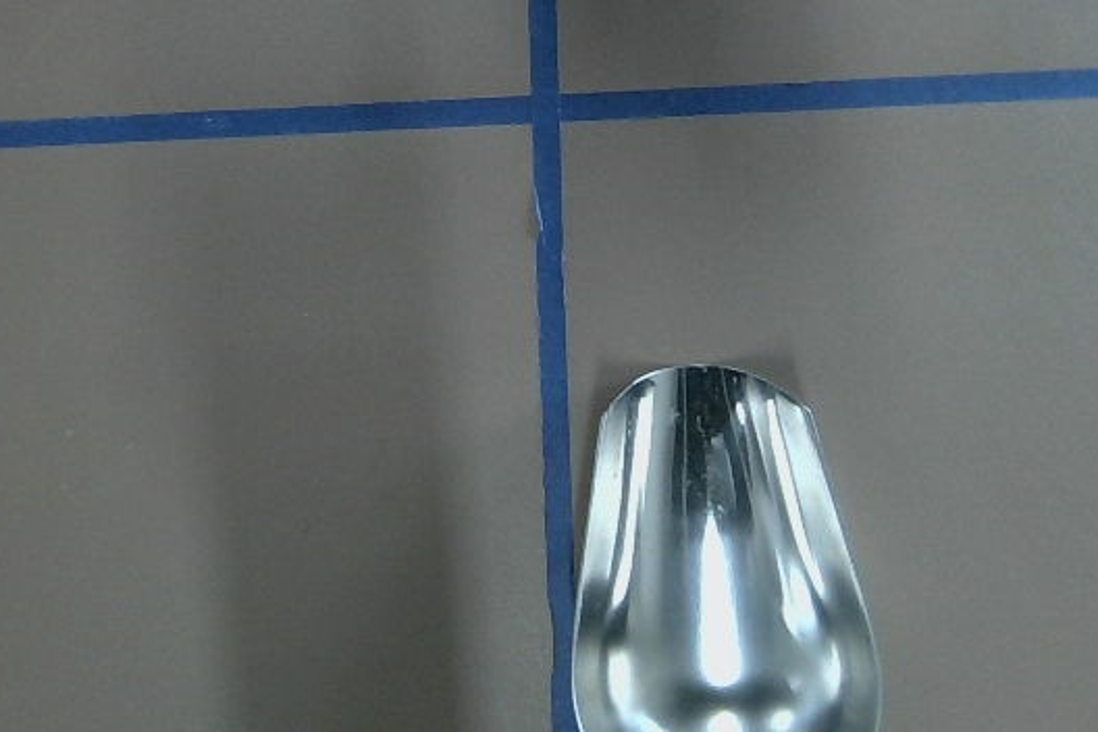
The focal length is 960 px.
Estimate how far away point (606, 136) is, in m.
0.343
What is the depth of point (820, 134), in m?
0.338
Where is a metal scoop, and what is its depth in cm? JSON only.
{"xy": [726, 656], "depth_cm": 32.4}
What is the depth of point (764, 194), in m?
0.340
